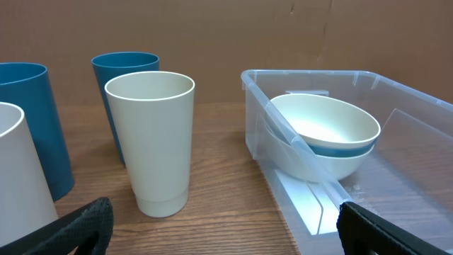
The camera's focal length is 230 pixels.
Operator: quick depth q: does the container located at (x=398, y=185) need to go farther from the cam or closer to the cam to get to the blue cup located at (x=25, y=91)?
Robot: closer
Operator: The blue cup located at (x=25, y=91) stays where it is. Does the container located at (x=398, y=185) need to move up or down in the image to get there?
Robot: up
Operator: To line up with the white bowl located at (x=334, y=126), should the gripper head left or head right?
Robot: right
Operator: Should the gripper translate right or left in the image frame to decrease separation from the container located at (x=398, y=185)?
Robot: right
